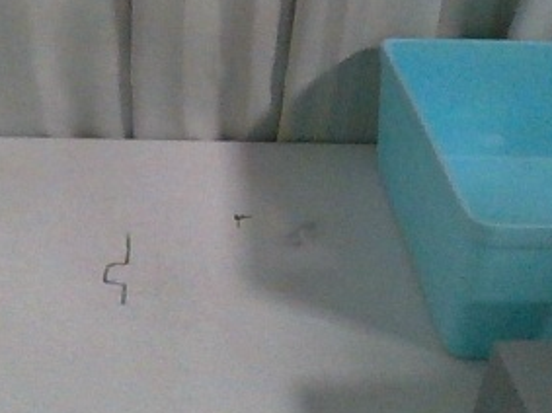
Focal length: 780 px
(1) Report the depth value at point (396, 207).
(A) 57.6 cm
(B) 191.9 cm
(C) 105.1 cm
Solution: (A) 57.6 cm
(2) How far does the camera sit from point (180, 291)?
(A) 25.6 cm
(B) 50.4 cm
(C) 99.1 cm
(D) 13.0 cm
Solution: (B) 50.4 cm
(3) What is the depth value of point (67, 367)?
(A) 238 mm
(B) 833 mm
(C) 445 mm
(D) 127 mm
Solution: (C) 445 mm
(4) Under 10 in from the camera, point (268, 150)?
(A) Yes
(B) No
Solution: (B) No
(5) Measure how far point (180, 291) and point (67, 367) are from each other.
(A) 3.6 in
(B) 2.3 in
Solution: (A) 3.6 in
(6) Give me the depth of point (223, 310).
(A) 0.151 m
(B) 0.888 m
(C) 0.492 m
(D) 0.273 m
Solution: (C) 0.492 m
